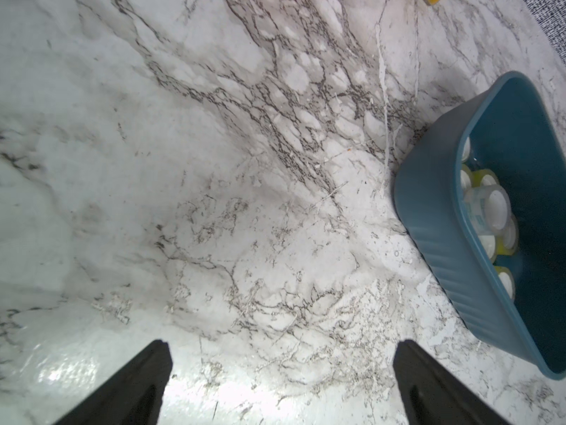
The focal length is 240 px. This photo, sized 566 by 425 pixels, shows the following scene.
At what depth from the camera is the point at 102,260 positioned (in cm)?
12.7

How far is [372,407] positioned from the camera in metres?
0.200

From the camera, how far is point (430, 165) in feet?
0.603

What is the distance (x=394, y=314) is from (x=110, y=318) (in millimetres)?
218

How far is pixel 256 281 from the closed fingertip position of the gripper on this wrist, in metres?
0.072

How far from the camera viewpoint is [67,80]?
4.92 inches

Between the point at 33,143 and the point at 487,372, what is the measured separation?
44.1 centimetres

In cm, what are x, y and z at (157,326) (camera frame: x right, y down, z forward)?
(-7.4, 6.3, 13.7)

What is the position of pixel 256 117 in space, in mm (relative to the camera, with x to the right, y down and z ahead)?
(-19, -63, 170)

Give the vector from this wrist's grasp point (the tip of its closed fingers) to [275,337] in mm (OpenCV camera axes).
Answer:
(-3, 31, 73)

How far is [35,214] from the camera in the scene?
0.117 metres

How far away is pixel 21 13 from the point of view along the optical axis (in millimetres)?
119

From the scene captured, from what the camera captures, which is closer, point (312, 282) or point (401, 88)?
point (312, 282)

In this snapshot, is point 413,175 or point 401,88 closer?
point 413,175

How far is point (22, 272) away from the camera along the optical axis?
11.4 centimetres

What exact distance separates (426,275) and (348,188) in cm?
12.1

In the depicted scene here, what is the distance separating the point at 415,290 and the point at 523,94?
18.7cm

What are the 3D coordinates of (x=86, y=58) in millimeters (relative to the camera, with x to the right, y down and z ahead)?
(-108, -79, 129)

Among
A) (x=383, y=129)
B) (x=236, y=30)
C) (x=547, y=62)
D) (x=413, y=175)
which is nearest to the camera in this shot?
(x=236, y=30)

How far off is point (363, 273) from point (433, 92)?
198 mm

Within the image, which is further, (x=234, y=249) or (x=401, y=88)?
(x=401, y=88)

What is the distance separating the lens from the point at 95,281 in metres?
0.126

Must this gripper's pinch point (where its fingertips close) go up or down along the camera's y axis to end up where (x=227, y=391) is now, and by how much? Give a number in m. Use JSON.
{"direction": "down", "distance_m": 0.057}

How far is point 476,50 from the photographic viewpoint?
0.297 meters

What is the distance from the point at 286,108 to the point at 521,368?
41.7 centimetres

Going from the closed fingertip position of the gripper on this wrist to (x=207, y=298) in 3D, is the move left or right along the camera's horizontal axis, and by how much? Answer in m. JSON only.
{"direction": "left", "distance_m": 0.046}

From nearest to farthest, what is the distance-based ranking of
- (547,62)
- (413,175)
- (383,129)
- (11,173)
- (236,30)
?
(11,173)
(236,30)
(413,175)
(383,129)
(547,62)
